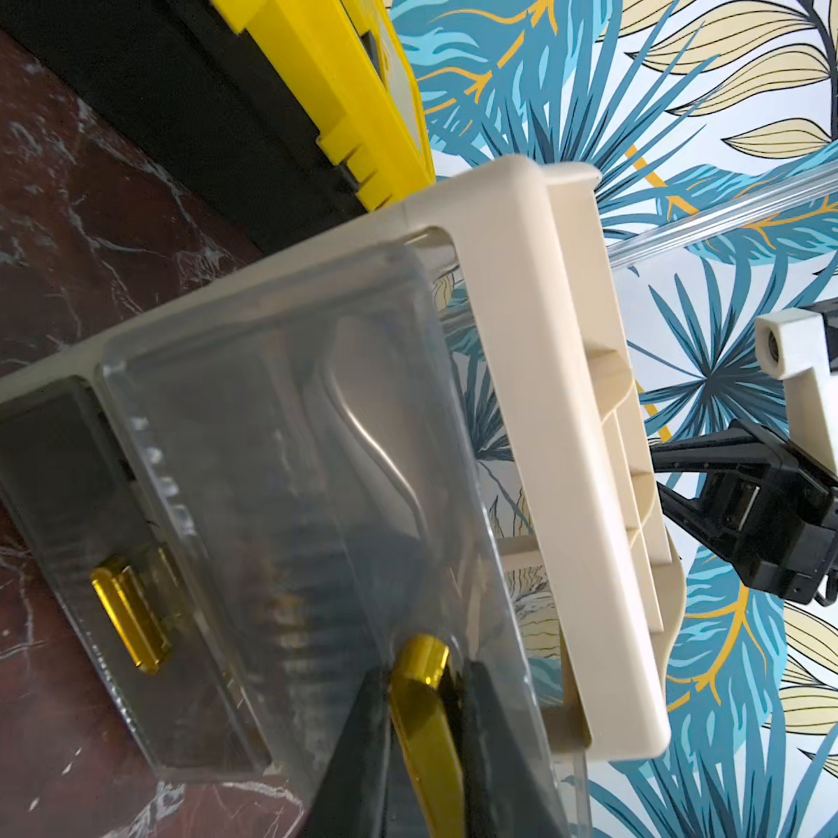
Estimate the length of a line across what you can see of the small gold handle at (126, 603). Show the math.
Physical size ~ 5.2 cm
Endpoints: (105, 561), (159, 669)
Size in pixels = sqrt((159 - 105)**2 + (669 - 561)**2) = 121 px
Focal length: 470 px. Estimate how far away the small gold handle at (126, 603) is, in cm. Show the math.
Depth = focal length * physical size / size in pixels = 470 * 5.2 / 121 = 20.2 cm
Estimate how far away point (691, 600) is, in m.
0.689
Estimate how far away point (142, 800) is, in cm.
24.1
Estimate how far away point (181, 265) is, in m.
0.361
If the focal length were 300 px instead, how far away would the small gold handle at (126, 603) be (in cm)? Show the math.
Depth = focal length * physical size / size in pixels = 300 * 5.2 / 121 = 12.9 cm
